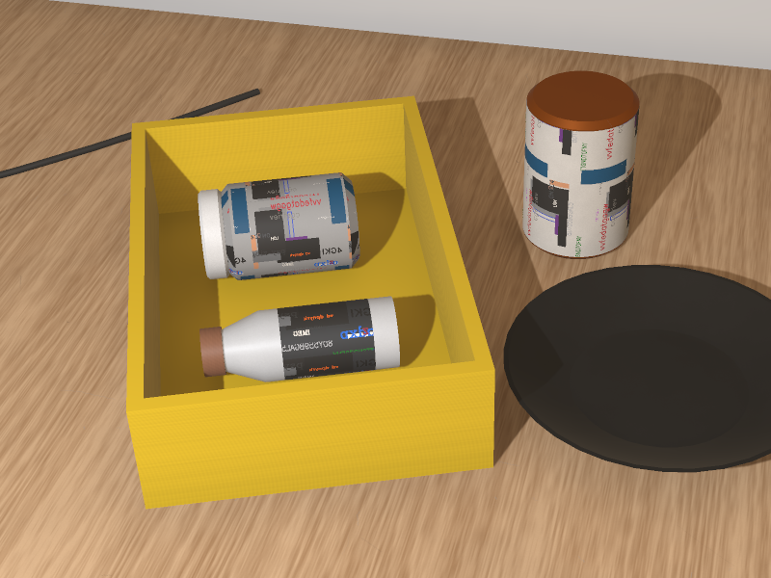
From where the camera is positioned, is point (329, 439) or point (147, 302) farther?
point (147, 302)

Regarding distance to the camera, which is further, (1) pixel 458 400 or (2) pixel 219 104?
(2) pixel 219 104

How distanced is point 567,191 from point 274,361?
0.760ft

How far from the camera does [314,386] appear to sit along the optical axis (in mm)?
766

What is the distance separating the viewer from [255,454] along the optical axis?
787mm

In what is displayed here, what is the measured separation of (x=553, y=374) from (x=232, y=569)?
9.24 inches

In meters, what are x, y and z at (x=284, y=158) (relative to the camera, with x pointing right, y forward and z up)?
(-0.072, 1.014, 0.094)

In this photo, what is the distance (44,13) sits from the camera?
129.7 cm

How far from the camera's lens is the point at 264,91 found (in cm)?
117.0

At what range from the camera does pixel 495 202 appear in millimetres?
1030

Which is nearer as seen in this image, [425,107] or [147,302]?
[147,302]

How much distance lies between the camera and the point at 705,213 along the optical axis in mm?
1010

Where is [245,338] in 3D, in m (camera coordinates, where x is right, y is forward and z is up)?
(-0.085, 0.854, -0.030)

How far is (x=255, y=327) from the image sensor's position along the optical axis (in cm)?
85.4

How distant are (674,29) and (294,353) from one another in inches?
19.73

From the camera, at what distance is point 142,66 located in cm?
121.0

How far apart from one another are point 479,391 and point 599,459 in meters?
0.093
